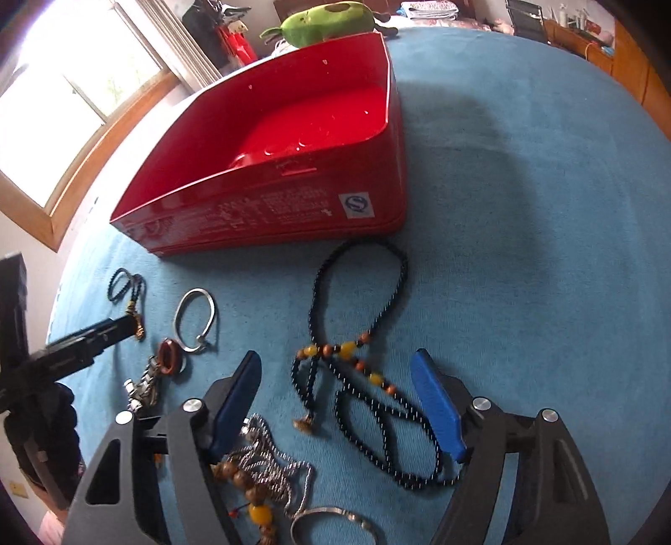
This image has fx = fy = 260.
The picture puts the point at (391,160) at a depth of 10 cm.
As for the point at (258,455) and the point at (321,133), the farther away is the point at (321,133).
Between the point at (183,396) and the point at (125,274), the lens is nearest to the point at (183,396).
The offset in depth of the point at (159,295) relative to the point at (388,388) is 8 cm.
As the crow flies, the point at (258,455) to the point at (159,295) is 16 cm.
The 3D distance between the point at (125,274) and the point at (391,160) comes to 31 cm.
